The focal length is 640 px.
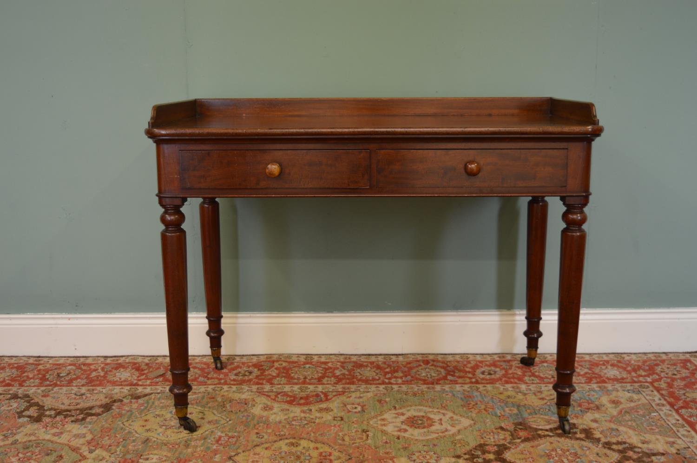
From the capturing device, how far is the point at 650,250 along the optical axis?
2.70 metres

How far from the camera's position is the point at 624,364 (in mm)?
2609

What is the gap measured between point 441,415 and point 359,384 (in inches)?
14.6

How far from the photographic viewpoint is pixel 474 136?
1919 millimetres

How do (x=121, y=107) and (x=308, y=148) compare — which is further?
(x=121, y=107)

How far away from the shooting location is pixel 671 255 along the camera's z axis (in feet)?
8.88

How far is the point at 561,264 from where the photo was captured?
2037 millimetres

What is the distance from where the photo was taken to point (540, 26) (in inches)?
99.3

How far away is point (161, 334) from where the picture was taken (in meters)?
2.71

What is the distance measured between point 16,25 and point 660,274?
2.82m

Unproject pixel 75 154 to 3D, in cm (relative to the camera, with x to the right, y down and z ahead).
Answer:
(-111, -31, 261)

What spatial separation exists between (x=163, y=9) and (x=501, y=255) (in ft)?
5.53

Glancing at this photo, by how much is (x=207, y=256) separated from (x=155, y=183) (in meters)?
0.40

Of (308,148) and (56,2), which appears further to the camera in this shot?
(56,2)

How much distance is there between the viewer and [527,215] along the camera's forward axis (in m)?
2.54

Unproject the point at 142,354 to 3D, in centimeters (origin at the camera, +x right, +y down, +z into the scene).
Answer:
(-87, 52, 271)

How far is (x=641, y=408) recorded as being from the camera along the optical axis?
7.33ft

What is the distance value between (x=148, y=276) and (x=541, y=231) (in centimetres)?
162

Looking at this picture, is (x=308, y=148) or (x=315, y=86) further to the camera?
(x=315, y=86)

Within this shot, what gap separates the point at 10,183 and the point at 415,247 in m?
1.69

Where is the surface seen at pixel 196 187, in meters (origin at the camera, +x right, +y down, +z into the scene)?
(-0.47, -0.14, 1.97)
